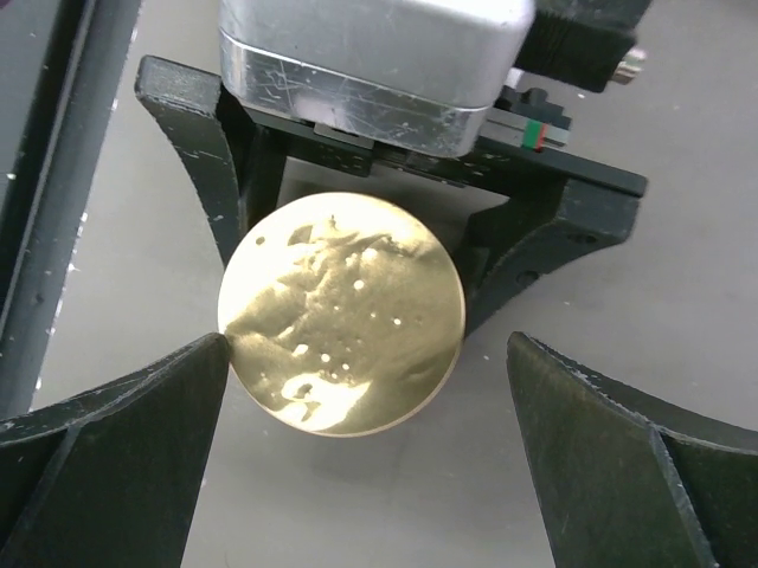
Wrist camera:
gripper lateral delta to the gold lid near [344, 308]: left by 8 millimeters
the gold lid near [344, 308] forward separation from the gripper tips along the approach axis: 13 millimeters
